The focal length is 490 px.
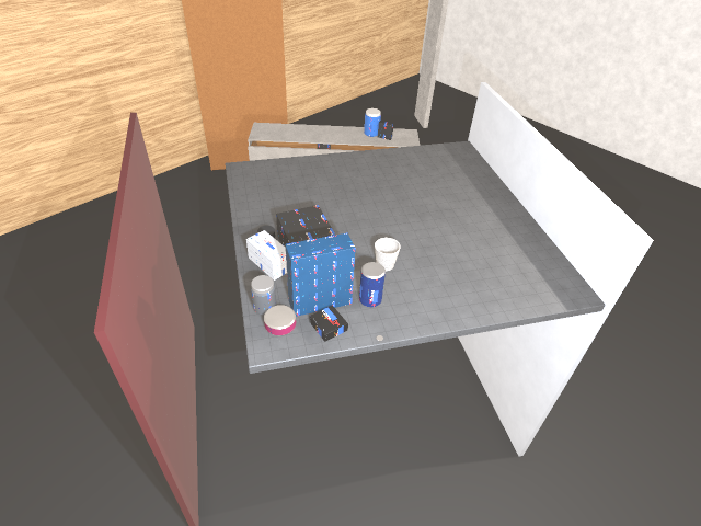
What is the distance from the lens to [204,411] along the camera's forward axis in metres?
2.17

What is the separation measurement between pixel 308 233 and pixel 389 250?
25.7 cm

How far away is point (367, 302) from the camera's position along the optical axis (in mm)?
1381

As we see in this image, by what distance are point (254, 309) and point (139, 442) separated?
1.12m

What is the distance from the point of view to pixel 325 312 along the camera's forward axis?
52.59 inches

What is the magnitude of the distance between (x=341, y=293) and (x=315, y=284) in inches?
3.56

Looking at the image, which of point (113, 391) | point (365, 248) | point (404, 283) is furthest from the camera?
point (113, 391)

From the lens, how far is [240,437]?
2086 mm

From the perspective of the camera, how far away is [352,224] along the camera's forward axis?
167.2cm

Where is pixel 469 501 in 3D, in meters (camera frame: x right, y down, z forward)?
(0.468, 0.939, 1.934)

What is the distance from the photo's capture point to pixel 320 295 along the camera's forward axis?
1334mm

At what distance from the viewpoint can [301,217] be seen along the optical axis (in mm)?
1537

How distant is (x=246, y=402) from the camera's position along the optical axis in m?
2.21

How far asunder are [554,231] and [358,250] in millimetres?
659

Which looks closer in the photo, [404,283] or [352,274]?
[352,274]

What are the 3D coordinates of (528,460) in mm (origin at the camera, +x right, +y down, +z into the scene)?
(749, 832, 2066)

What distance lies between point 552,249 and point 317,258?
0.84m

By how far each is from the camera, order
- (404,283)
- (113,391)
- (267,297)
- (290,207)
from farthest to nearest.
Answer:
(113,391), (290,207), (404,283), (267,297)

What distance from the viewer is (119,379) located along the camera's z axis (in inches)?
44.47

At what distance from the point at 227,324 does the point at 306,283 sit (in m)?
1.38

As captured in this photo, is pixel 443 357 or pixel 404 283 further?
pixel 443 357

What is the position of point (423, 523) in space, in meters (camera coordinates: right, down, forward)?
(0.277, 0.990, 1.867)

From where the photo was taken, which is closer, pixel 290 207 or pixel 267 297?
pixel 267 297
